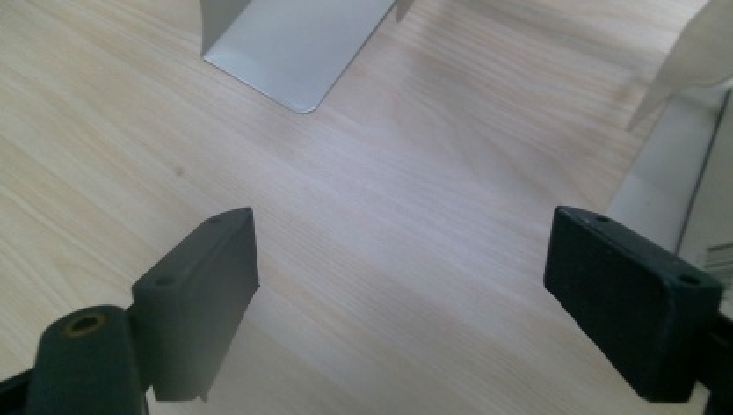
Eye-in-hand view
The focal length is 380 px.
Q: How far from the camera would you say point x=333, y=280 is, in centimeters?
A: About 19.9 centimeters
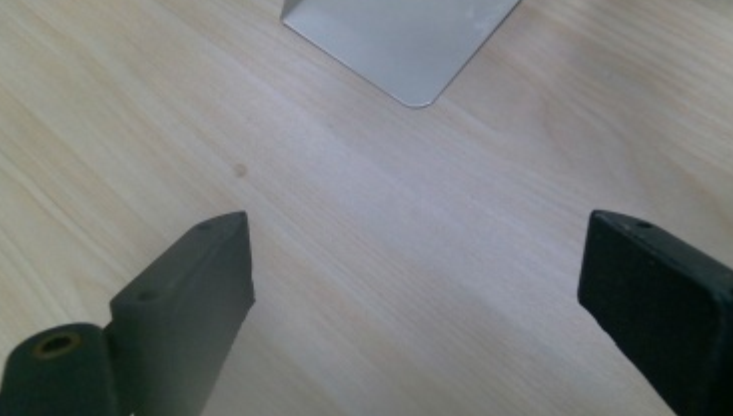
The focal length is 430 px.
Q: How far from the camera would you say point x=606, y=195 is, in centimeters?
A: About 16.7 centimeters
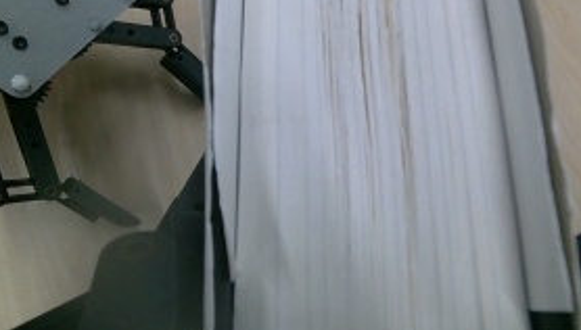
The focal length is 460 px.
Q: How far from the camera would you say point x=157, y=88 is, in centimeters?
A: About 28.2 centimeters
